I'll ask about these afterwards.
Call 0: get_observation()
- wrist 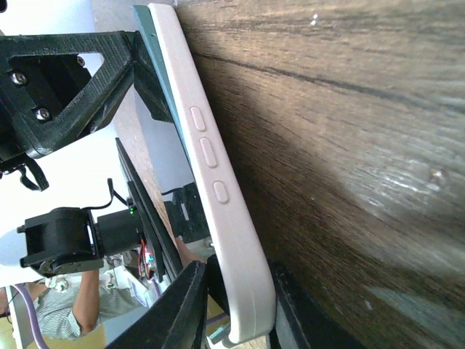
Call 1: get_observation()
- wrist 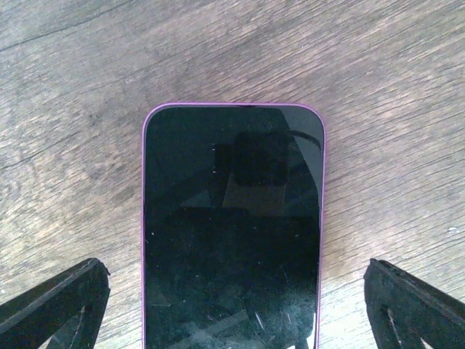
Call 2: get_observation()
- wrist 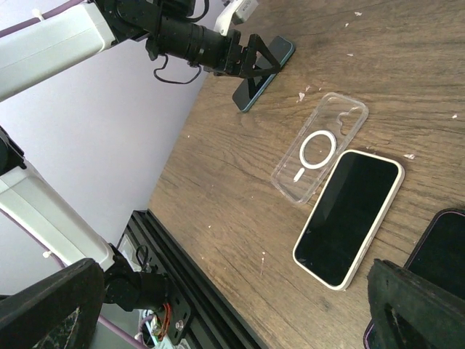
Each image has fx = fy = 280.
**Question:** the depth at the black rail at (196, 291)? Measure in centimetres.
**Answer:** Approx. 48.2 cm

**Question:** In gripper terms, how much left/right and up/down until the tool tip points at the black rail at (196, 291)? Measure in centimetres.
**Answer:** Left: 6.4 cm, then down: 31.3 cm

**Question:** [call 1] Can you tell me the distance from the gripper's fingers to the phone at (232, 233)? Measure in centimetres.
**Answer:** Approx. 2.0 cm

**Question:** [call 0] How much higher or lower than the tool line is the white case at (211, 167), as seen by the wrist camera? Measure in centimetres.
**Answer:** Up: 3.8 cm

